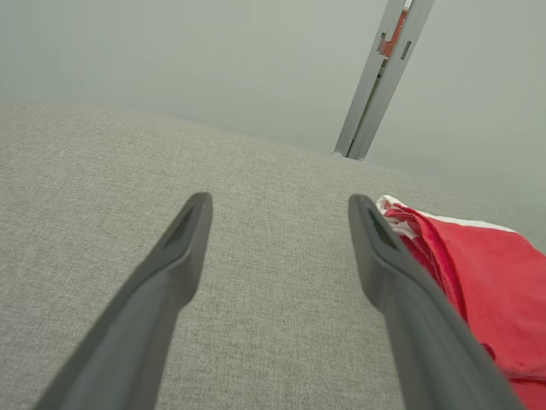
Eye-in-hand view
(1) Find how much deeper the surface at (209, 119) is than the surface at (397, 274) in this image.
Solution: 65.6cm
(2) please estimate depth for the surface at (180, 117)
Solution: 73.3cm
(3) Please give distance of the surface at (180, 117) from the surface at (332, 293).
Solution: 60.5cm
(4) What is the direct line distance between the surface at (440, 243) and the surface at (209, 119)?
Solution: 60.1cm
(5) How far is the surface at (10, 23) from where the picture was taken?
Solution: 63.4cm
(6) depth from camera for the surface at (440, 243)
Solution: 23.3cm
(7) Taking depth into account, what's the distance between the surface at (121, 25) and the surface at (10, 23)?
Solution: 23.2cm
(8) Is the surface at (121, 25) nearer to the camera than the surface at (332, 293), or the other way round?
Solution: The surface at (332, 293)
